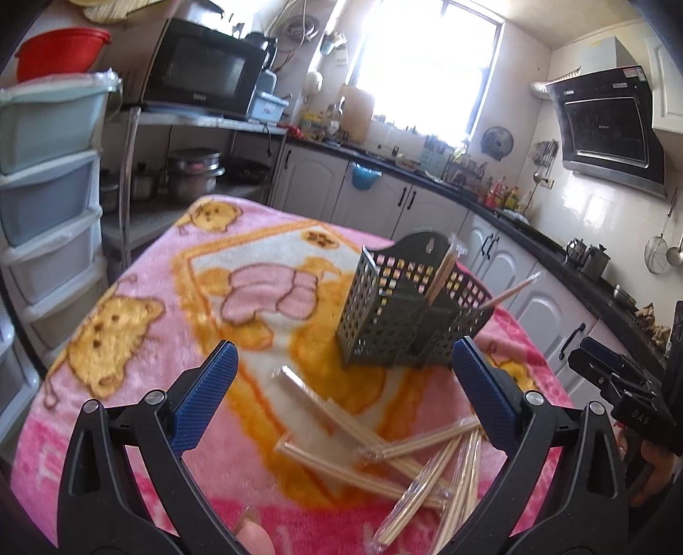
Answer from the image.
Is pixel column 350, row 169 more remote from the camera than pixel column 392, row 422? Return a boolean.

True

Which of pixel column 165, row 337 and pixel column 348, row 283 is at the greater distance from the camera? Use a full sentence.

Of the two, pixel column 165, row 337 and pixel column 348, row 283, the farther is pixel column 348, row 283.

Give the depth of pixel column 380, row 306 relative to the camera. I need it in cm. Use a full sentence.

Seen from the camera, pixel column 380, row 306 lies at a depth of 25.9 centimetres.

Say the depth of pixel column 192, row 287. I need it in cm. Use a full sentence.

The camera depth at pixel column 192, row 287 is 32.2 centimetres.

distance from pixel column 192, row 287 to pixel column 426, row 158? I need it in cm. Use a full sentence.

A string stretched from pixel column 192, row 287 to pixel column 426, row 158 would measure 203.9 centimetres.

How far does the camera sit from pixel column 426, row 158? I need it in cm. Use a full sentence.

Relative to the camera, pixel column 426, row 158 sits at a depth of 190.1 centimetres.

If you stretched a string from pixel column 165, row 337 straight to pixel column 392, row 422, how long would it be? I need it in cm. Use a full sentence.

The distance separating pixel column 165, row 337 and pixel column 392, row 422 is roughly 26.2 centimetres.

